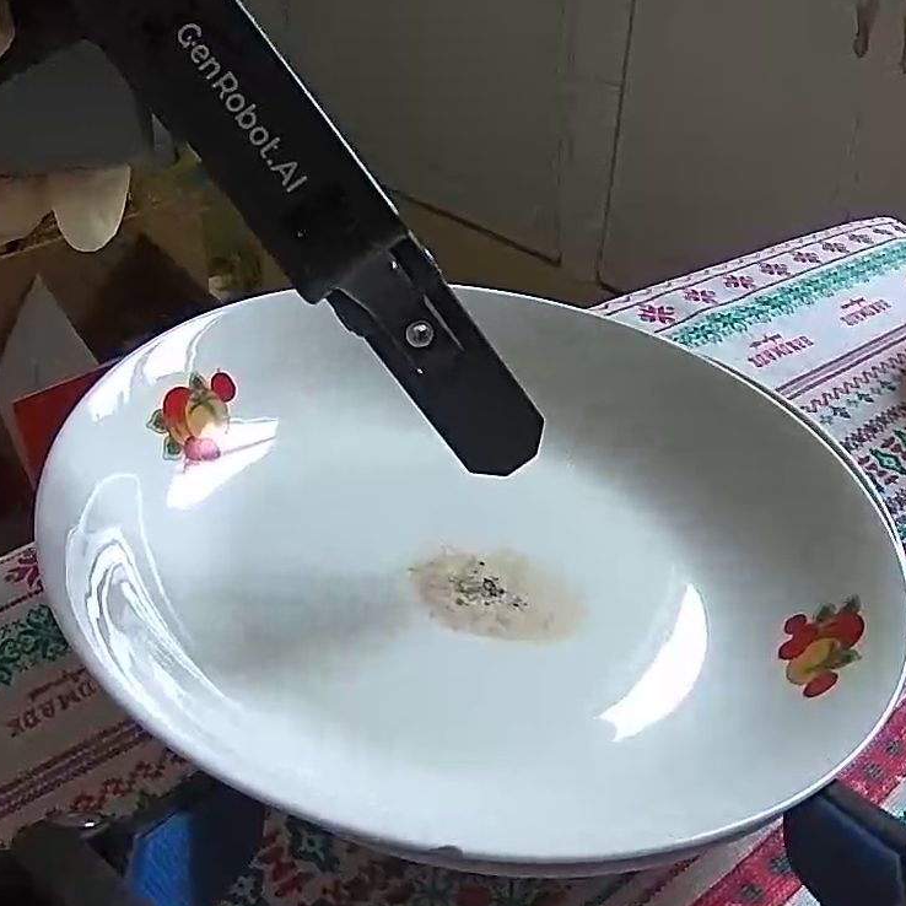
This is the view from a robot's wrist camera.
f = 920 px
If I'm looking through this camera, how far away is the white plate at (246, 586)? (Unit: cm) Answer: About 17.7 cm.
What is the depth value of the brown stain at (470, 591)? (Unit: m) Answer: That's 0.186 m.
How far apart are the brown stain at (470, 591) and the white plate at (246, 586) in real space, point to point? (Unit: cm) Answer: Around 4.5 cm, point to point.
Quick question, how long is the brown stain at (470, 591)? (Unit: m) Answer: My estimate is 0.034 m.
